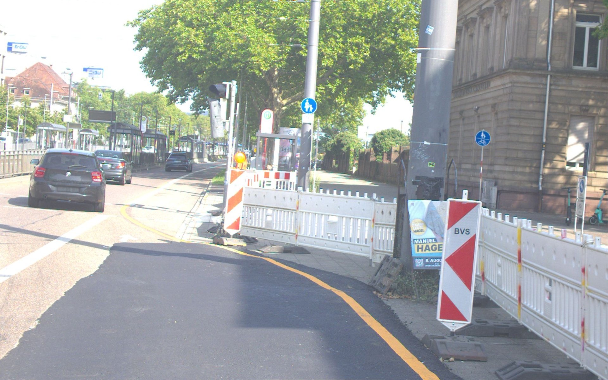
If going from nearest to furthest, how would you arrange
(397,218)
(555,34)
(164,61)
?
(397,218), (555,34), (164,61)

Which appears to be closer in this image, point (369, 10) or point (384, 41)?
point (369, 10)

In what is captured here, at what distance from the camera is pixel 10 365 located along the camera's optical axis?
816 cm

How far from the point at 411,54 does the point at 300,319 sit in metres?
52.5

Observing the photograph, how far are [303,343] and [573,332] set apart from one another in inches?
85.3

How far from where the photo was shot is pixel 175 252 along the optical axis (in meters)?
16.7

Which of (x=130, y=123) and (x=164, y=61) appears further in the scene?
(x=130, y=123)

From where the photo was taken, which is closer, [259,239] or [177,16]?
[259,239]

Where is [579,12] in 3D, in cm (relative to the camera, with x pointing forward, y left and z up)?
(4119, -1053, 656)

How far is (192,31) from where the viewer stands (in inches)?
2128

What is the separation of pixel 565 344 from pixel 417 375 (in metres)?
1.77

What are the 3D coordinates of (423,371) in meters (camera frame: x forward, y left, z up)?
(7.93, -0.89, -1.34)

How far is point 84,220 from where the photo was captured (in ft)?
72.3

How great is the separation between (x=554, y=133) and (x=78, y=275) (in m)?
30.2

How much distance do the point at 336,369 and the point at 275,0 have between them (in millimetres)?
48207

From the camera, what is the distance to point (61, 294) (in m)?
11.6

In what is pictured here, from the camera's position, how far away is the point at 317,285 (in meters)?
12.7

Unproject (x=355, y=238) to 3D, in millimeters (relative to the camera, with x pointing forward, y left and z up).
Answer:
(17136, -844, -822)

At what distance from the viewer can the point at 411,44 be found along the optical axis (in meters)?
59.5

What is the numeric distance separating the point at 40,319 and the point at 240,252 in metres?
6.80

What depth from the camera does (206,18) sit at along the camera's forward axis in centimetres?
5495

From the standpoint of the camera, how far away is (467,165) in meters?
50.9

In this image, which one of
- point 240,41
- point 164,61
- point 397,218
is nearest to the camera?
point 397,218
